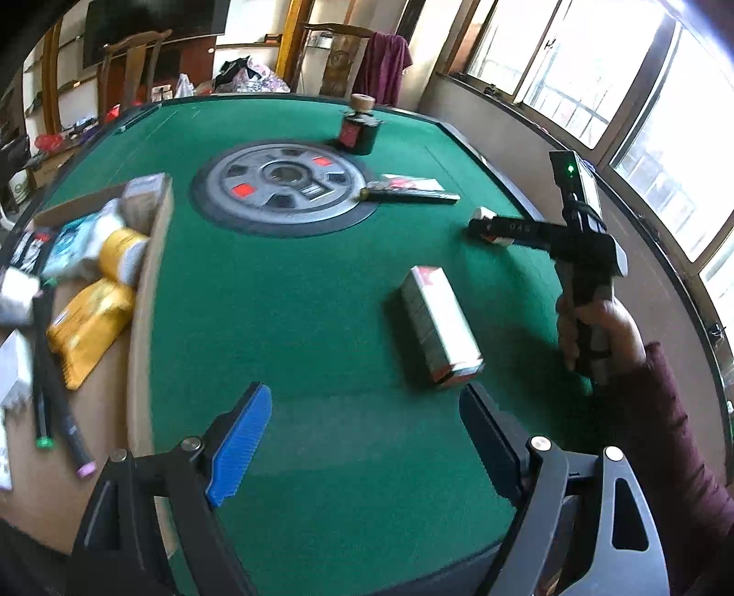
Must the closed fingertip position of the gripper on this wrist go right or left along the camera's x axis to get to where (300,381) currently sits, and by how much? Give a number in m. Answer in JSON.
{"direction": "left", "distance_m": 0.042}

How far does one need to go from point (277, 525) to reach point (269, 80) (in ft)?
6.69

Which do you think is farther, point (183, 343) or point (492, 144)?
point (492, 144)

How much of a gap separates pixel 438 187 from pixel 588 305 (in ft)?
0.81

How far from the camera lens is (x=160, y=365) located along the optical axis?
14.9 cm

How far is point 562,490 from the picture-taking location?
0.154 ft

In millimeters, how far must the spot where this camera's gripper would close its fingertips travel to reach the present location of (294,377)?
64

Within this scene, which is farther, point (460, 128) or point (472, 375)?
point (460, 128)

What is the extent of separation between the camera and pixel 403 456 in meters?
0.16

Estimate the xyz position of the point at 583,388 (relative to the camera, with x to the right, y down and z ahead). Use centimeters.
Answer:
(24.0, 8.8, 23.4)

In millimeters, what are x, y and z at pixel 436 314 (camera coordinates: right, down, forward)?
(50, 4, 196)

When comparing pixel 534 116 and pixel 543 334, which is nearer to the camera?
pixel 543 334

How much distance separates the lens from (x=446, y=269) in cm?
27.4

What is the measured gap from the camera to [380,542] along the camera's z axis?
4.92 inches

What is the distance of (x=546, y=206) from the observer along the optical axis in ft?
3.35

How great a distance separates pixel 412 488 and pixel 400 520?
0.075 ft

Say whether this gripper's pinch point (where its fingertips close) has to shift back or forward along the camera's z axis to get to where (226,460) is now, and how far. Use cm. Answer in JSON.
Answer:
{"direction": "back", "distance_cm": 6.3}

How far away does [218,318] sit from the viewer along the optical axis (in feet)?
0.59

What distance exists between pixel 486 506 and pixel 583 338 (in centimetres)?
17.5

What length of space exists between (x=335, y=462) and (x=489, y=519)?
119mm

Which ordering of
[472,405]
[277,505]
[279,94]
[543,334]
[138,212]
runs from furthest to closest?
[279,94] > [543,334] > [138,212] > [277,505] > [472,405]

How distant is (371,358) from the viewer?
0.20 m

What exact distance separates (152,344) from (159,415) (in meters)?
0.05

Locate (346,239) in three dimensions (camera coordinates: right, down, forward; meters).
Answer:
(-0.019, -0.066, 0.261)

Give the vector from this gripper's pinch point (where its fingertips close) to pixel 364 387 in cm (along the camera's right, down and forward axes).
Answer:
(-0.1, 1.7, 5.2)

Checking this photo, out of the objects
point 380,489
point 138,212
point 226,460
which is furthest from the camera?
point 138,212

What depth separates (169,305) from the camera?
0.17 metres
